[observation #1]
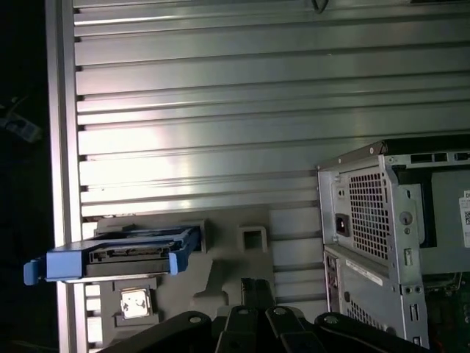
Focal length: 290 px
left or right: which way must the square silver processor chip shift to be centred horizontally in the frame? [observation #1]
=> right
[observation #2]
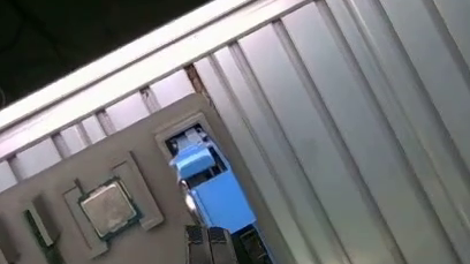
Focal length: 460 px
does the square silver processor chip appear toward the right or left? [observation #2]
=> left
